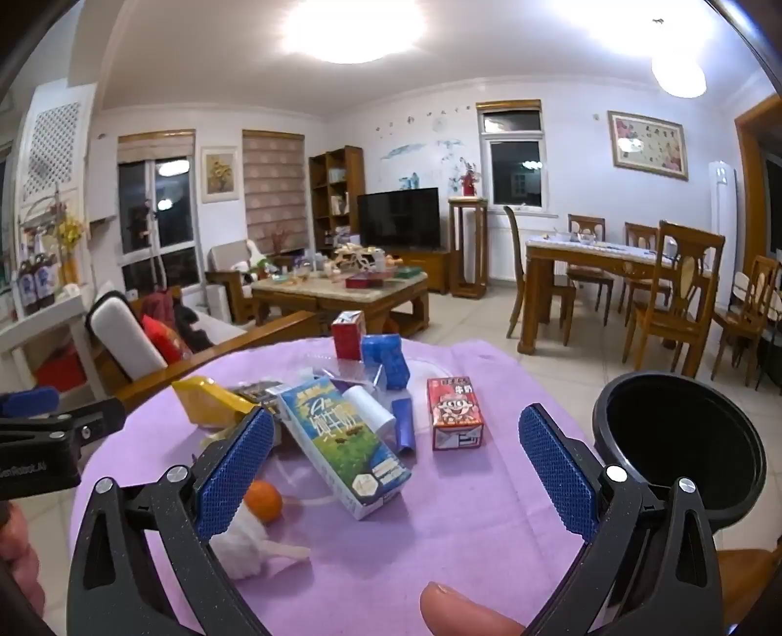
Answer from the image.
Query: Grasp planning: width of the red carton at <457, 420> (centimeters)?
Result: ~4.6 cm
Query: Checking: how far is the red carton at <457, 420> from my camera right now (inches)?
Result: ~9.9 in
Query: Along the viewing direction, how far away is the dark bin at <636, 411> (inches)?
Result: ~12.6 in
